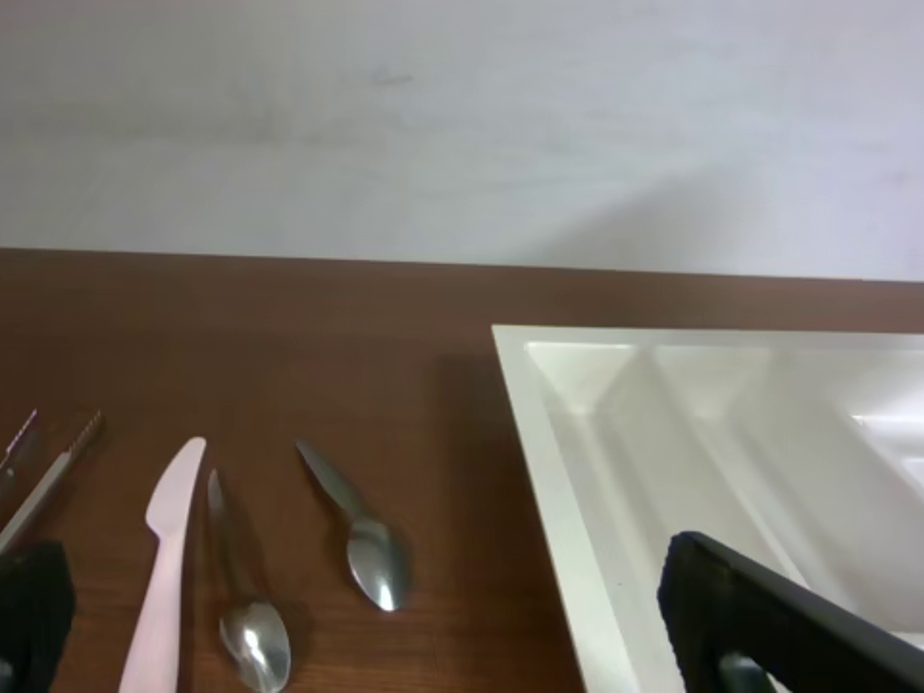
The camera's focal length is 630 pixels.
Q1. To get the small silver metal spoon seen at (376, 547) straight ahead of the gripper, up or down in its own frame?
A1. Down.

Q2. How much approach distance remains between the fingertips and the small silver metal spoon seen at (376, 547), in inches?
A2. 5.8in.

